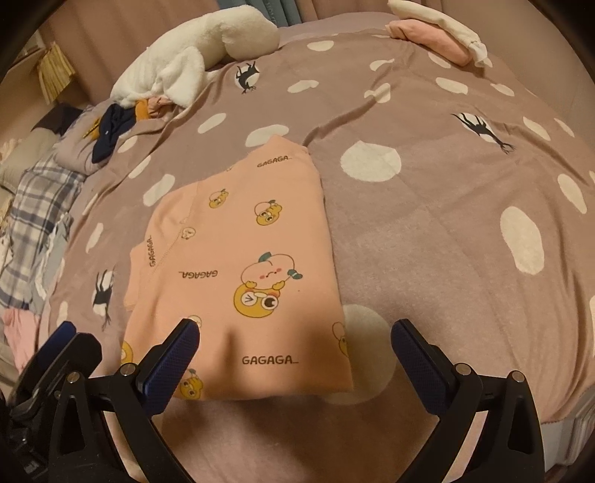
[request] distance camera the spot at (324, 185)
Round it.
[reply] About 21 centimeters.
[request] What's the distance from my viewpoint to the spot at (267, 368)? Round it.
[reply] Roughly 12 centimeters.
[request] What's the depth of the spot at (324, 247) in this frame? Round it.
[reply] 16 centimeters from the camera.
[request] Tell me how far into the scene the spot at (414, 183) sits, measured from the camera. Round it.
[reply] Roughly 19 centimeters.
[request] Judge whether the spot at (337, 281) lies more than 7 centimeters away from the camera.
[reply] Yes.
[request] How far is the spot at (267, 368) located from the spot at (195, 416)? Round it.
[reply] approx 9 centimeters
